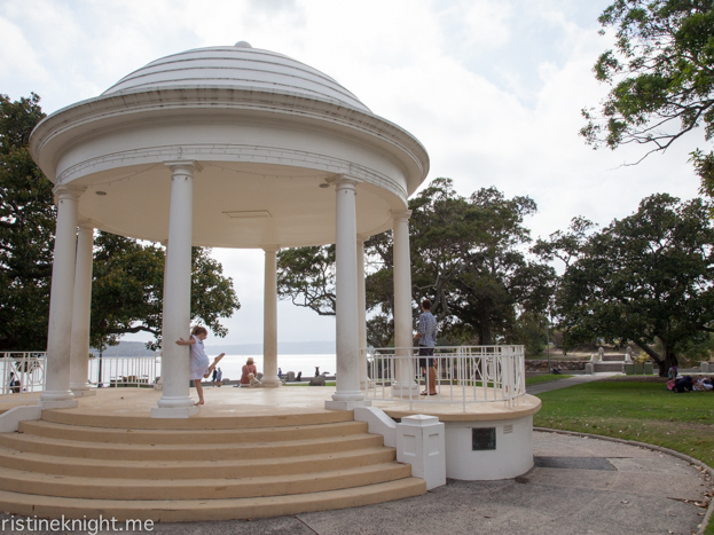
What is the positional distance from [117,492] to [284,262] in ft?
91.1

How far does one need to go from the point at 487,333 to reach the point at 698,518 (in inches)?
1147

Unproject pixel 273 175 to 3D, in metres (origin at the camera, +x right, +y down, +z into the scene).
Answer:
(-1.60, -1.75, 10.27)

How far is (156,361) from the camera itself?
52.1 ft

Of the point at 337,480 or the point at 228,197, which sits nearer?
the point at 337,480

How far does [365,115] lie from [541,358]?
6504 centimetres

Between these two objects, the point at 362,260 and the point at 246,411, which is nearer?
the point at 246,411

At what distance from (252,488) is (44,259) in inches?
708

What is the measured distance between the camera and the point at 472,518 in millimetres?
6465

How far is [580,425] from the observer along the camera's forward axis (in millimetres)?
14822

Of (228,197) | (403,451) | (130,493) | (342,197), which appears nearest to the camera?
(130,493)

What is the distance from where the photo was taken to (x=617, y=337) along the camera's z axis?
29545 millimetres

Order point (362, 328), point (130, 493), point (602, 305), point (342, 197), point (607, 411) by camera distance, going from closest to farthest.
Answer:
point (130, 493) → point (342, 197) → point (362, 328) → point (607, 411) → point (602, 305)

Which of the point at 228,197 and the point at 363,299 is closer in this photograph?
the point at 228,197

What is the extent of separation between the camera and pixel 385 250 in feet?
109

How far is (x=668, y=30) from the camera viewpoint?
1364 centimetres

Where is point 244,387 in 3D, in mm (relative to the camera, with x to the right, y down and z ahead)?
(-3226, 3454, 15453)

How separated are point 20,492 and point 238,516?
295 centimetres

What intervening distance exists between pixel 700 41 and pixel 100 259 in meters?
21.3

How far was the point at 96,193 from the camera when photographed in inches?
446

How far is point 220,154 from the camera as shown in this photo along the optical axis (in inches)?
357

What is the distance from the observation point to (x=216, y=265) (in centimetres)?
2351

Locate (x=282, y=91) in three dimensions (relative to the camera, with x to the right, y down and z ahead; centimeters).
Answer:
(-124, -294, 895)
